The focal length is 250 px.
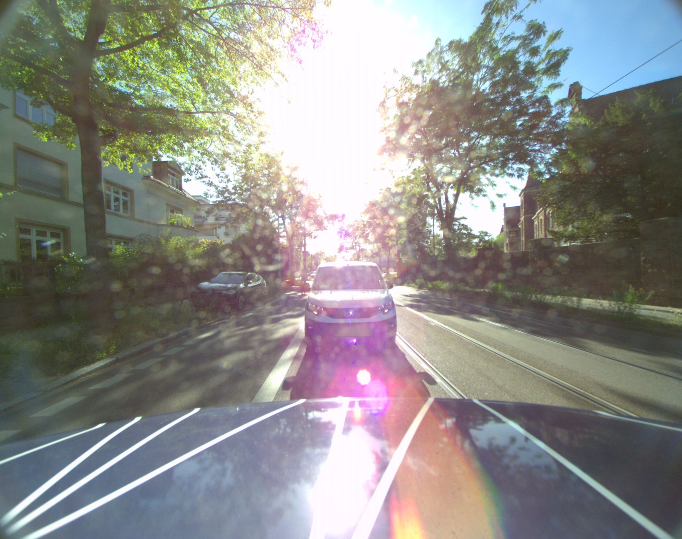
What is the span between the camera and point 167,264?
13735mm

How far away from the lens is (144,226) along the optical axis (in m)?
17.8

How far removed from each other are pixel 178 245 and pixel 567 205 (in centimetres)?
2495

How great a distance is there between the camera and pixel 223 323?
8732 millimetres

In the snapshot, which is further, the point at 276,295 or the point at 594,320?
the point at 276,295

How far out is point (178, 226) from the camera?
21.7m

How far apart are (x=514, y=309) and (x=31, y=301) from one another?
49.6 ft

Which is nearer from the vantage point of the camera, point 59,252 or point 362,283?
point 362,283

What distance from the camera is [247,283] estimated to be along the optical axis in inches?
475

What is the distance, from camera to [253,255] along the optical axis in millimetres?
27149

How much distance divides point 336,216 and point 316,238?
596 cm

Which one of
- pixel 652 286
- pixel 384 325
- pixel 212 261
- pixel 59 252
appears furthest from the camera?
pixel 212 261

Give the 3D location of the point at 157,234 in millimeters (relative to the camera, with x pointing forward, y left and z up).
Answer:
(18970, 13559, 2596)

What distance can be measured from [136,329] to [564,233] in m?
23.9

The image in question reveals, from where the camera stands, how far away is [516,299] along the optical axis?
9398 millimetres

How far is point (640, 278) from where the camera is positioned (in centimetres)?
821

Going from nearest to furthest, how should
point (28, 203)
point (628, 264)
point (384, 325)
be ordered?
point (384, 325) → point (628, 264) → point (28, 203)

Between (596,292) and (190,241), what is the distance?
23.6m

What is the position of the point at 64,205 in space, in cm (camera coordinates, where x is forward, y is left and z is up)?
(1270, 1356, 314)

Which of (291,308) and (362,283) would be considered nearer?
(362,283)

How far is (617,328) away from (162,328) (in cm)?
1167

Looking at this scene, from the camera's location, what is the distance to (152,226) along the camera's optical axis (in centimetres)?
1846

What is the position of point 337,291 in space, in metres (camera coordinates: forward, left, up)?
(6.42, 0.07, -0.57)
